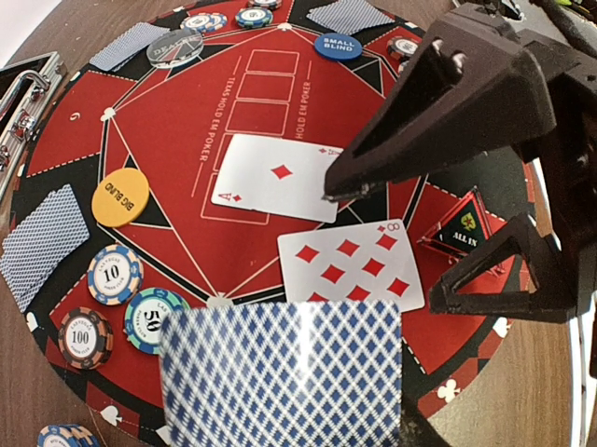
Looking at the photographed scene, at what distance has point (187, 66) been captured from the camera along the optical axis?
259mm

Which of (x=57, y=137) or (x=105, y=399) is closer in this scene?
(x=105, y=399)

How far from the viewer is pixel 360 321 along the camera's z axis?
7.2cm

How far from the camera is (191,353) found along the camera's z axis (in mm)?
61

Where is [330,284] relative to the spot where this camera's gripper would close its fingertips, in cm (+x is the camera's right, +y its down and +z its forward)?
(1.3, -2.2, 9.4)

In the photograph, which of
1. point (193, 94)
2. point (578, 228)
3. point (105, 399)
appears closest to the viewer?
point (578, 228)

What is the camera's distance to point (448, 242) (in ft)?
0.651

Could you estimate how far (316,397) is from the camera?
0.065 metres

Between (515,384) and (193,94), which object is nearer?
(515,384)

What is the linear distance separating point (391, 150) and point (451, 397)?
164 mm

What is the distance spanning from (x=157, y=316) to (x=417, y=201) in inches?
7.38

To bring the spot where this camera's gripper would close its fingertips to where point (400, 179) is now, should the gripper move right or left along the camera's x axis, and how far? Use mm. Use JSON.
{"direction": "right", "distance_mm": 26}

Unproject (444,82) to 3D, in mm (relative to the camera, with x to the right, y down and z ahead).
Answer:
(49, -54, 96)

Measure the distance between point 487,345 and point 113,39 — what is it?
49.1cm

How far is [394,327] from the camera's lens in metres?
0.073

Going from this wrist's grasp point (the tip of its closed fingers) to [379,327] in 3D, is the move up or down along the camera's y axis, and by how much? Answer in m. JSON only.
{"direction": "up", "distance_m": 0.030}

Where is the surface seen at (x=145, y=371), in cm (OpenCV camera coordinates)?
(-9.8, 8.4, 16.1)

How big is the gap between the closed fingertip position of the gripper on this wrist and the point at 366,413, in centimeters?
3.1

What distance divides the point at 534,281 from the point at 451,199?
10.3 centimetres

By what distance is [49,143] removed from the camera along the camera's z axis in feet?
0.725

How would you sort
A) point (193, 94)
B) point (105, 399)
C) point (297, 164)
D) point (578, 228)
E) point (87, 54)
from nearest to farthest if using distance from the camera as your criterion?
1. point (578, 228)
2. point (105, 399)
3. point (297, 164)
4. point (193, 94)
5. point (87, 54)

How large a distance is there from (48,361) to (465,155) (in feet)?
0.857

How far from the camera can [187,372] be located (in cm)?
6.0

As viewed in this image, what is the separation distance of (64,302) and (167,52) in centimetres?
24.6

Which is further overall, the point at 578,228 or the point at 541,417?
the point at 541,417

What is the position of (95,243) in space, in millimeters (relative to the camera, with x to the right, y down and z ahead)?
(-151, 8, 189)

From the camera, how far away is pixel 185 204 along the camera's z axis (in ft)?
0.669
